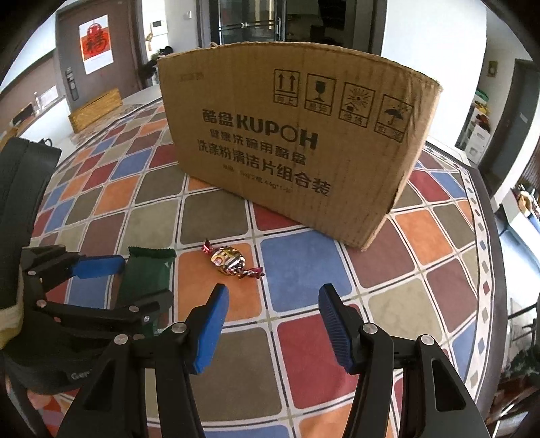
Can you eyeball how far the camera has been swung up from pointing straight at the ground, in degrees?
Approximately 40 deg
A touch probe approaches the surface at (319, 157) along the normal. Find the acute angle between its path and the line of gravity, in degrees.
Approximately 89 deg
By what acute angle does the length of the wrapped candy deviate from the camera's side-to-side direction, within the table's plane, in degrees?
Approximately 32 deg
